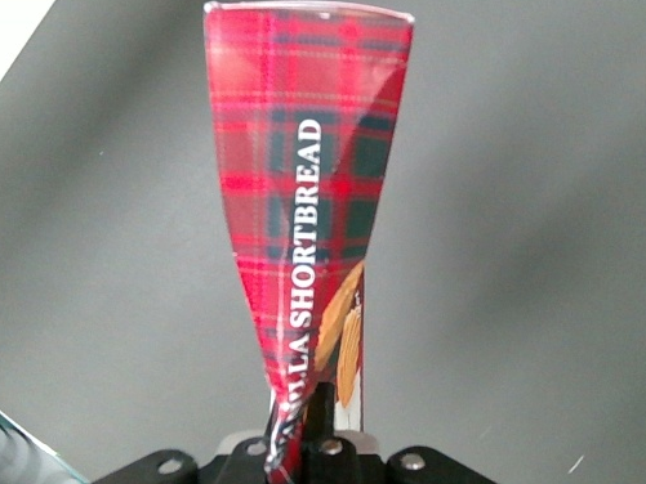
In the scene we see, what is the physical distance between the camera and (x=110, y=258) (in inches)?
23.09

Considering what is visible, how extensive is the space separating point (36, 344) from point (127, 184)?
0.769ft

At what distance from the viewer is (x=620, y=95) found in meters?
0.490

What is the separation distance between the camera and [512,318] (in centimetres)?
54.1

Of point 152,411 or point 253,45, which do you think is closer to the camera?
point 253,45

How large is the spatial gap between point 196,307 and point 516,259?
0.362 metres

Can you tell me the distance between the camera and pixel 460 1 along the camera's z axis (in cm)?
49.5

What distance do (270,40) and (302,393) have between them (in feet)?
0.236

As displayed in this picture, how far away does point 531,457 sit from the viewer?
0.564 metres

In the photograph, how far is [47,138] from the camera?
573 mm

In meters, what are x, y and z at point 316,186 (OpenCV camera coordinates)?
(-0.001, -0.011, 0.098)

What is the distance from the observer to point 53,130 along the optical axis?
57.0 centimetres

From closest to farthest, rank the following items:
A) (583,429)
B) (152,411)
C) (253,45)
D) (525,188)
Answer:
(253,45) < (525,188) < (583,429) < (152,411)

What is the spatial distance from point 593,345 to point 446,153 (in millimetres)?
265

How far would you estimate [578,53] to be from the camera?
48.9cm

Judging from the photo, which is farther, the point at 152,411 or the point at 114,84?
the point at 152,411

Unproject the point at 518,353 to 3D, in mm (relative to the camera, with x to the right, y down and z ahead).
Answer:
(218, 124, 546)

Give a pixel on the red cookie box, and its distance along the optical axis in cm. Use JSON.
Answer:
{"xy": [311, 161], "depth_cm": 9.7}
